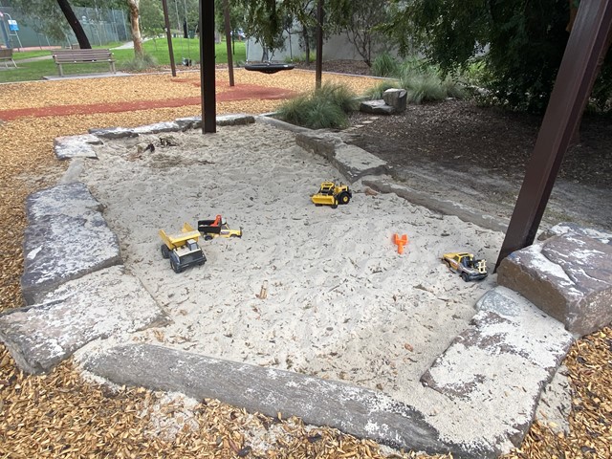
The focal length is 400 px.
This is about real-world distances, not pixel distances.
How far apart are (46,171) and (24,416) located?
152 inches

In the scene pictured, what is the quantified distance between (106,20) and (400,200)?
33.0m

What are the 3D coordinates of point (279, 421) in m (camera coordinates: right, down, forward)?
(-0.11, 0.82, 1.73)

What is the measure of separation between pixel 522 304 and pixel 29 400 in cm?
255

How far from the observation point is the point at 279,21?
5.93 metres

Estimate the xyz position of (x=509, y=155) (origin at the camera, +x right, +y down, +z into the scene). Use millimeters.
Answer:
(2651, -967, 5254)

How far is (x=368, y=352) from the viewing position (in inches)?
84.9

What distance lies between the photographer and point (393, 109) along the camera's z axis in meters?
7.78

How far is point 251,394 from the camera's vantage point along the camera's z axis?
5.90 ft

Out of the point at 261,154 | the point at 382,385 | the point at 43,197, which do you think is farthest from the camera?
the point at 261,154

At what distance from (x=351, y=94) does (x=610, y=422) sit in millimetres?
7339

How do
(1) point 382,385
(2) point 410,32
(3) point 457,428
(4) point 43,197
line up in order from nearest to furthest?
(3) point 457,428 < (1) point 382,385 < (4) point 43,197 < (2) point 410,32

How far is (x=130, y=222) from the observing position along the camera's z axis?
3551 millimetres

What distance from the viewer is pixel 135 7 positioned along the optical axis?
14992 mm

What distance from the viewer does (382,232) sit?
10.6ft

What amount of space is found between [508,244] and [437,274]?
19.1 inches

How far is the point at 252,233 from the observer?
3.36 meters

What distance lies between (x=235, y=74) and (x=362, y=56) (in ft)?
19.1

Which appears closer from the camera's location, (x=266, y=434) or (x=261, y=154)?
(x=266, y=434)

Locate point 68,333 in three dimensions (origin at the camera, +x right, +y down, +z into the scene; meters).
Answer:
(-1.22, 0.53, 2.07)

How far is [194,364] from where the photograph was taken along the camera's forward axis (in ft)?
6.29

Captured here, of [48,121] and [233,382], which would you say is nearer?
[233,382]

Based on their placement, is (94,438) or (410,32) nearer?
(94,438)
